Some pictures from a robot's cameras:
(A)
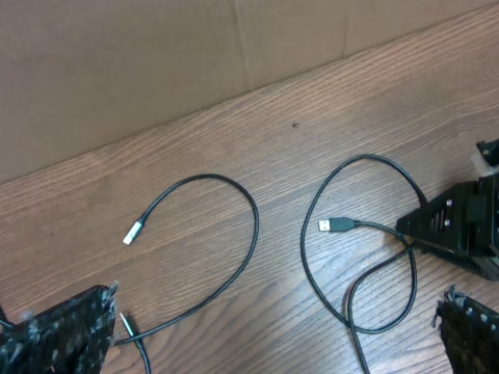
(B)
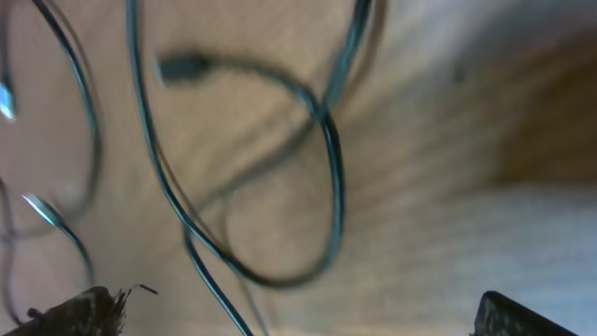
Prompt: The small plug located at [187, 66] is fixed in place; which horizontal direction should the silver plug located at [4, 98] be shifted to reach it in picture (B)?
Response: Right.

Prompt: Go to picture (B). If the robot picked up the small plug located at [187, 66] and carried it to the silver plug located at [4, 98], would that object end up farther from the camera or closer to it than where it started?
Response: Farther.

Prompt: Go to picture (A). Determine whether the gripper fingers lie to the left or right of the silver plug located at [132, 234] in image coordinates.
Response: Right.

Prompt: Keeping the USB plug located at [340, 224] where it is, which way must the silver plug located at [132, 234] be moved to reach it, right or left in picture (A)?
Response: Right.

